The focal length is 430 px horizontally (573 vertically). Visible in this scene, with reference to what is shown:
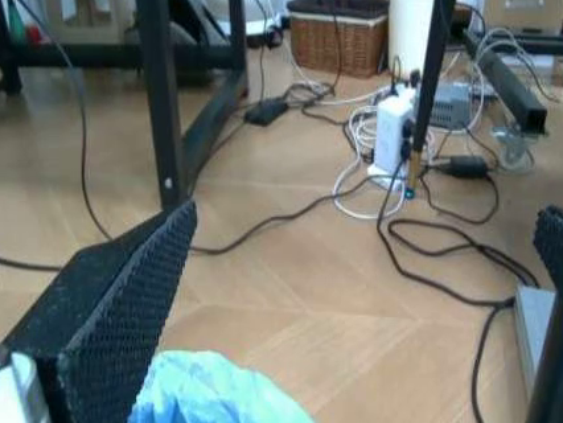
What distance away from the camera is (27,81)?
189.8cm

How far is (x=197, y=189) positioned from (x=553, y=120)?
3.954 ft

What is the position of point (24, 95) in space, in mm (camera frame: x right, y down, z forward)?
(-972, -331, 1756)

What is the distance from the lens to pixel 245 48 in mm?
1627

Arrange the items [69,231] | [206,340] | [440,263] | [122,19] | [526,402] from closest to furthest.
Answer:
[526,402] < [206,340] < [440,263] < [69,231] < [122,19]

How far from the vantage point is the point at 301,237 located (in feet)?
3.10

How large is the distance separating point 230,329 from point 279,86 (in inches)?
45.19

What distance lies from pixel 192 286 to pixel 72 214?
0.40 m

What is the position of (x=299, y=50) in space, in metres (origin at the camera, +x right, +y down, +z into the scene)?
(0.085, -0.538, 1.928)

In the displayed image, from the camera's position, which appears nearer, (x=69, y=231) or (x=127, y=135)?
(x=69, y=231)

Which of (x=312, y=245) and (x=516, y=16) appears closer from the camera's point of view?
(x=312, y=245)

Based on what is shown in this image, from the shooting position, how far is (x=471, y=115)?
138.0cm

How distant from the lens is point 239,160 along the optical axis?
4.109 feet

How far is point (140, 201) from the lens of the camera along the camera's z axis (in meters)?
1.10

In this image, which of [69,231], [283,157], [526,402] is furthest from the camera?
[283,157]

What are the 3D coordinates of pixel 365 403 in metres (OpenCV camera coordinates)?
(0.124, 0.211, 0.618)

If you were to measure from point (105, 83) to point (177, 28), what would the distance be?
1.400 feet

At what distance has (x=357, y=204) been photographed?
3.391 feet

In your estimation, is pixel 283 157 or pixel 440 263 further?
pixel 283 157

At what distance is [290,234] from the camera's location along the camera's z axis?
3.142 feet

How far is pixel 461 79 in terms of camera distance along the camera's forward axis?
5.672 feet

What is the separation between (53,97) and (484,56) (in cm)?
160.1

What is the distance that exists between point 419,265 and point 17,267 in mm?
801
